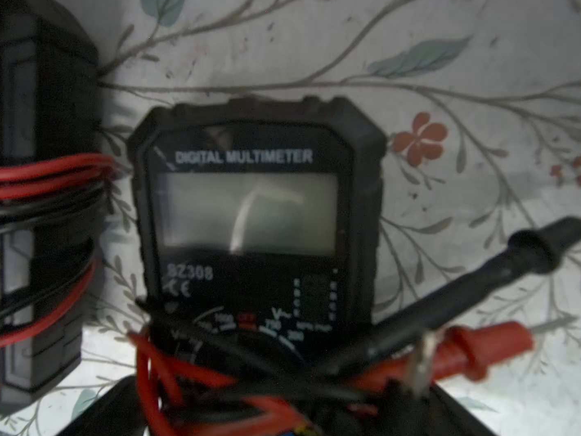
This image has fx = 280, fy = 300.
Query: Determine the displacement, expressed in the gripper frame, that brings the fingertips to the black multimeter at (257, 178). Use mm.
Result: Left by 6 mm, up by 68 mm, forward by 6 mm
